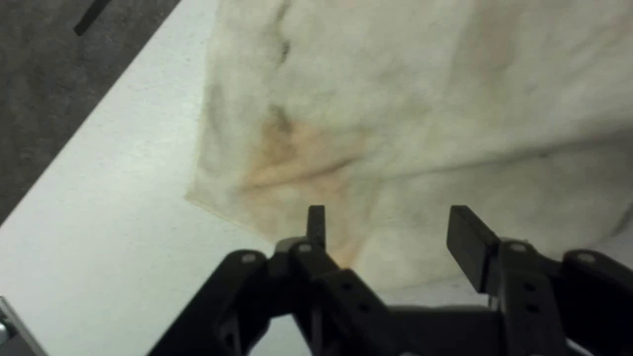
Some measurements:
**Question:** The surface at column 291, row 149 — depth? Reply in plain English.
**Answer:** Roughly 26.2 cm from the viewpoint.

**Question:** Taking 91 cm as the threshold, is the surface at column 103, row 18 beyond it from the camera? Reply YES or NO.
**Answer:** YES

**Question:** Could you work out the distance between the surface at column 493, row 252 and the surface at column 535, row 216? Reply in plain English.
**Answer:** About 11.9 cm apart.

**Question:** Kindly provide the distance between the surface at column 69, row 228 and the surface at column 204, row 253. Reply in plain English.
**Answer:** Roughly 18.5 cm in a straight line.

**Question:** Is the surface at column 535, row 216 further away from the camera than the surface at column 493, row 252? Reply YES or NO.
**Answer:** YES

**Question:** Distance of the surface at column 204, row 253 from the lens? Reply in plain English.
**Answer:** Close to 34.1 cm.

**Question:** How far is the surface at column 291, row 149 from the surface at column 600, row 124? Reply in plain English.
**Answer:** I'd say 18.3 cm.

**Question:** What distance separates the surface at column 69, row 228 from the camera? Reply in plain English.
**Answer:** It's 40.7 cm away.

